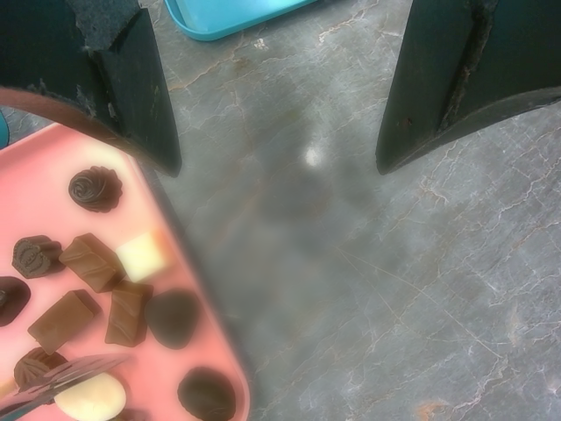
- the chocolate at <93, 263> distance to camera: 0.200m.
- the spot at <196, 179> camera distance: 0.219m.
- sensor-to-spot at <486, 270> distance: 0.219m.
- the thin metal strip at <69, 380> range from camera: 0.186m.
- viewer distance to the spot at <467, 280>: 0.219m.
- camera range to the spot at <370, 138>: 0.220m.
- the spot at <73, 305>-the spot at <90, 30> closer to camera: The spot at <90, 30>.
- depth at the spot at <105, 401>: 0.206m.
